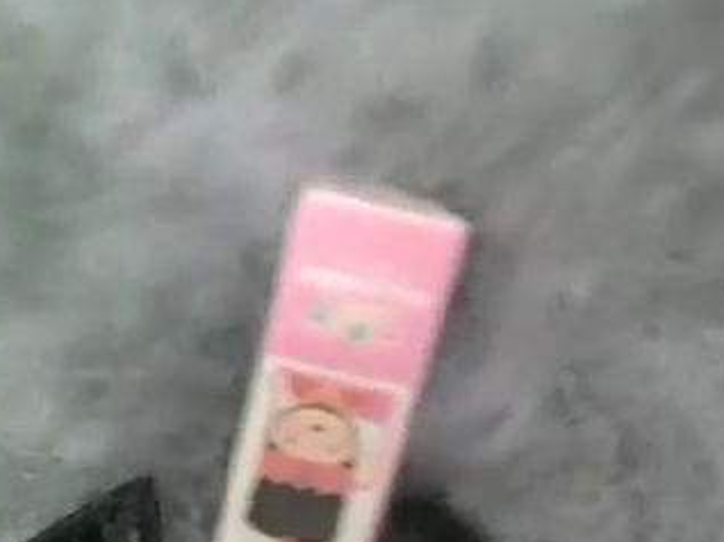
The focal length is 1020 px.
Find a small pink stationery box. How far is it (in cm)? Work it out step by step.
Position in the image: (331, 379)
Edges: (240, 436), (394, 476)
Span in the image = sqrt((394 - 240)^2 + (476 - 436)^2) = 159 px
Actual span ≈ 1.7 cm
Distance = focal length * actual span / span in the image = 1020 * 1.7 / 159 = 10.9 cm
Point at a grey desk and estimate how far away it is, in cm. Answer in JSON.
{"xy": [681, 153], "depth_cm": 11.4}
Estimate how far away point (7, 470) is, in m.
0.124
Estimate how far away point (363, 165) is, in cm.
11.4
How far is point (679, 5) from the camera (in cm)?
10.9
